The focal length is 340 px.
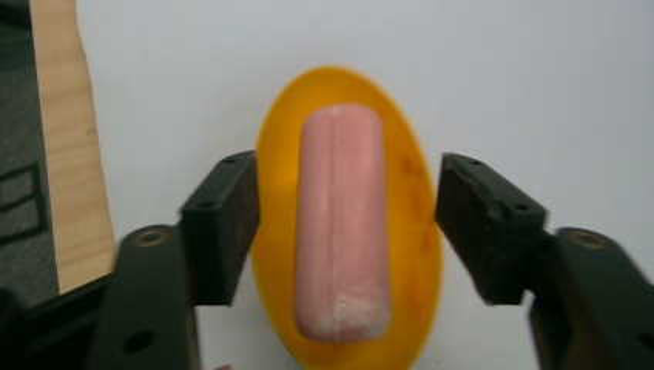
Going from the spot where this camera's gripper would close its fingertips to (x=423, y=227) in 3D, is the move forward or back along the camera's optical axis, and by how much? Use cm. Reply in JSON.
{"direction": "forward", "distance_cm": 2.9}

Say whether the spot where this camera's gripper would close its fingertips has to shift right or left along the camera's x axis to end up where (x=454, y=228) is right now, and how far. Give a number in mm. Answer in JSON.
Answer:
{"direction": "right", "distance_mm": 32}

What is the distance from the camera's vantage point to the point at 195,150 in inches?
7.45

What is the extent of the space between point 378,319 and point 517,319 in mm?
108

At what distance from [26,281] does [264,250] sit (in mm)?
1134

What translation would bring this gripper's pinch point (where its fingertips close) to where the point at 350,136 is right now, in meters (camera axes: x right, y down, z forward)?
(0.003, -0.012, 0.003)

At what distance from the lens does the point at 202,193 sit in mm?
79

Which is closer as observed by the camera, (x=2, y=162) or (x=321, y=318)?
(x=321, y=318)

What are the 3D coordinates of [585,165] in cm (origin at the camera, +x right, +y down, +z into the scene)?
(14.7, -1.1, 18.9)

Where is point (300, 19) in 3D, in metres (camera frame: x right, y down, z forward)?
(-0.018, -0.108, 0.218)

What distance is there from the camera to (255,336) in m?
0.161

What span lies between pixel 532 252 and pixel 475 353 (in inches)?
4.37

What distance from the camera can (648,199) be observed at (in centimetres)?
18.3

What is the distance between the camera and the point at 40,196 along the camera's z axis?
3.179 ft

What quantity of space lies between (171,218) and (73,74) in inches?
4.95

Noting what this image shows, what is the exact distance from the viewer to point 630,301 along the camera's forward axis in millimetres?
53

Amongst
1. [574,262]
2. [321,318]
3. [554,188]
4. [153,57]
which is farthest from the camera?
[153,57]

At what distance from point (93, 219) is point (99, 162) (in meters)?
0.034

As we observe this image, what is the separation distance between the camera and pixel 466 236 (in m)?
0.089

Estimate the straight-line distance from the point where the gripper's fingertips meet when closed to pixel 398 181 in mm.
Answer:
52

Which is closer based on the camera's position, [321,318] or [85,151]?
[321,318]

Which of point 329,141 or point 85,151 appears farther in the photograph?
point 85,151

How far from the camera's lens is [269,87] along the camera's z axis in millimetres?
202

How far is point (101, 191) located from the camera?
19.0 cm

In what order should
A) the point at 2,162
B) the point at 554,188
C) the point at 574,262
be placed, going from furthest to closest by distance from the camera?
the point at 2,162
the point at 554,188
the point at 574,262

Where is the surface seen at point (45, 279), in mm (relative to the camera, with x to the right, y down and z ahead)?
(-765, 257, 902)

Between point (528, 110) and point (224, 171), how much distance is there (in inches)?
7.46
